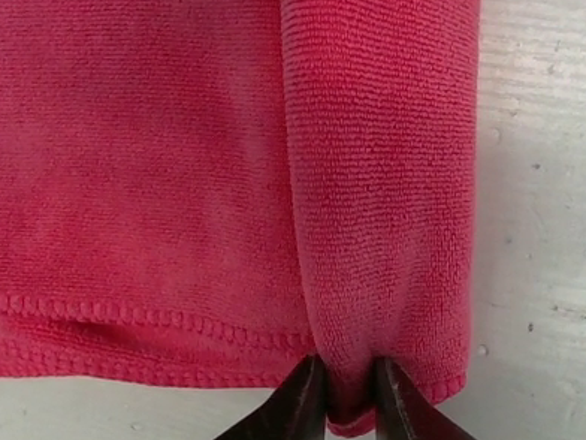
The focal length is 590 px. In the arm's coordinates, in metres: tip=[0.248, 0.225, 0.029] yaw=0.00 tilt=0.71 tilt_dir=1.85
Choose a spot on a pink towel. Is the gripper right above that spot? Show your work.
Pink towel: pixel (181, 165)
Spot straight below the gripper: (349, 371)
Gap right in the image ~ -0.048 m
Gap up in the image ~ 0.052 m
Image right, in the arm's axes = (cos(yaw), sin(yaw)) = (cos(0.00), sin(0.00)) = (1.000, 0.000)
Image up, in the arm's axes = (-sin(yaw), cos(yaw)) = (0.000, 1.000)
Move = gap right * image right + gap up * image up = -0.048 * (1.000, 0.000) + 0.052 * (0.000, 1.000) = (-0.048, 0.052) m
Target = tip + move = (0.248, 0.225) + (-0.048, 0.052) = (0.200, 0.277) m
Distance to move = sqrt((-0.048)**2 + 0.052**2) = 0.071 m
Lined up (within 0.02 m)? 0.071 >= 0.02, so no
